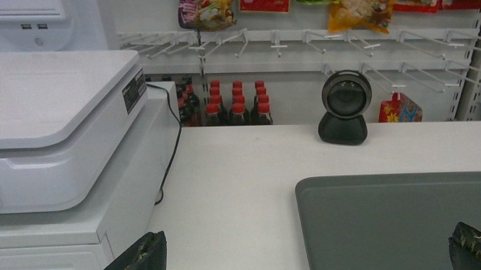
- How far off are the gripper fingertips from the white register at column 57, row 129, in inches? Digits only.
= 10.5
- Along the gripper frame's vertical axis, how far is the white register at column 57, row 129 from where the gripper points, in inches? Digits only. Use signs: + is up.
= -2.1
